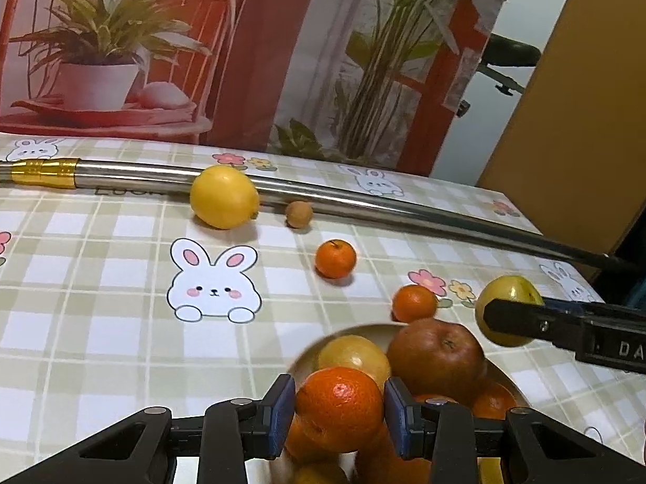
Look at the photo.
To put the lemon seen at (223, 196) dead centre, is aiming the camera a bit more to the right the correct fix?
Answer: no
If the gripper is at the image centre, which way, right or left, must it move in the image to get away from the lemon?
Answer: right
